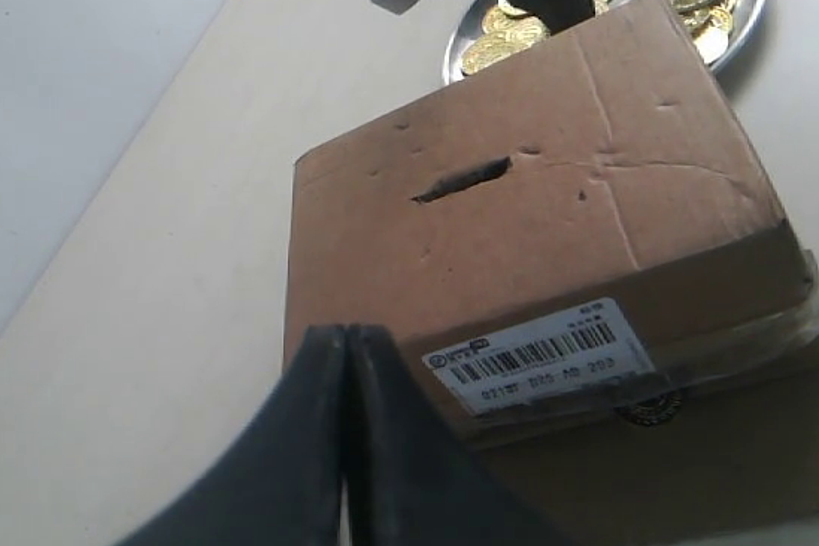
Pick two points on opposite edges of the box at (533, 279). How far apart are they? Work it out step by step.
Real size ≈ 15.7 cm
Endpoints: (445, 89), (594, 411)
Size in pixels = √((594 - 445)² + (411 - 89)²) = 355 px
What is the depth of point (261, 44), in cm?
73.3
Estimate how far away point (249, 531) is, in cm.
6.3
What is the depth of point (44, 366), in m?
0.60
